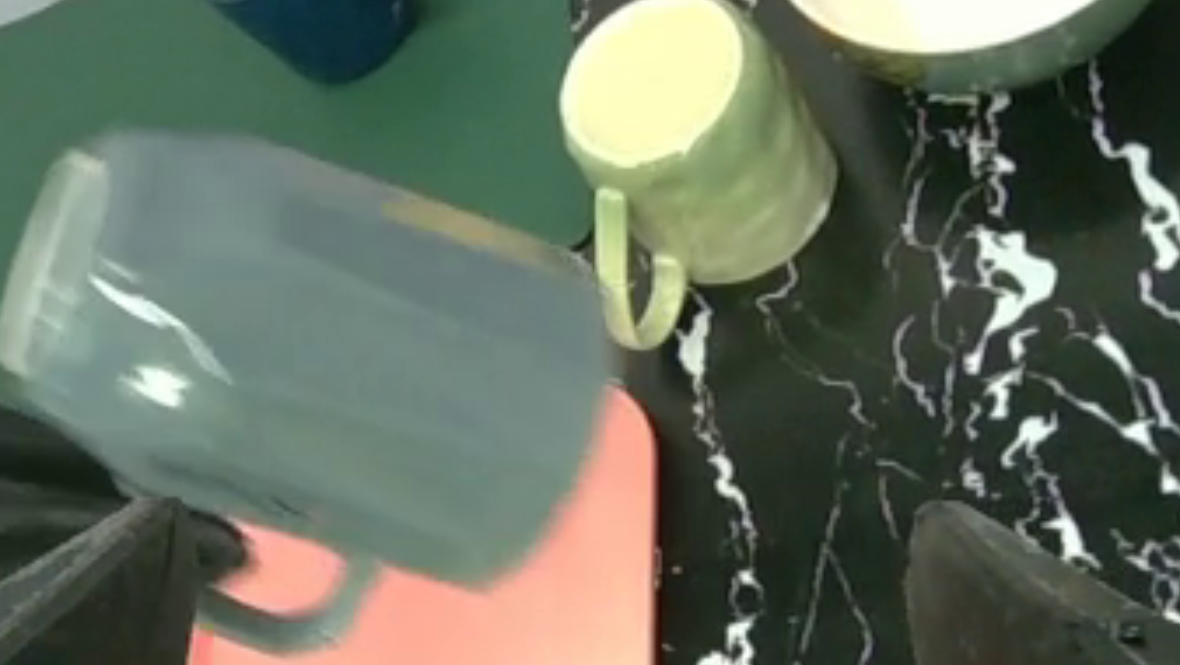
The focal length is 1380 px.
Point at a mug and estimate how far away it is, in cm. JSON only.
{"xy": [702, 148], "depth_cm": 47.8}
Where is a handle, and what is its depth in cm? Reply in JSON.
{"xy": [639, 334], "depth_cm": 53.8}
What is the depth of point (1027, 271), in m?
0.50
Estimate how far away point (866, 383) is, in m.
0.51
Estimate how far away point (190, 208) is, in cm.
26.7
